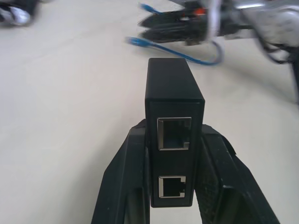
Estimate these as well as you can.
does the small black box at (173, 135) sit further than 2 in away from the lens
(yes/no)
yes
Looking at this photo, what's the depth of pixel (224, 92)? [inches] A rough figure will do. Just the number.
13
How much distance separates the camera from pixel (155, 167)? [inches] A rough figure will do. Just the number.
3
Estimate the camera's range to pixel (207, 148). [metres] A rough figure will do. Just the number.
0.07
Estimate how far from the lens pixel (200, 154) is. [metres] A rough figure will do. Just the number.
0.07
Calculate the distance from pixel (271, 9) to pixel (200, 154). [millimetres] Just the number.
310
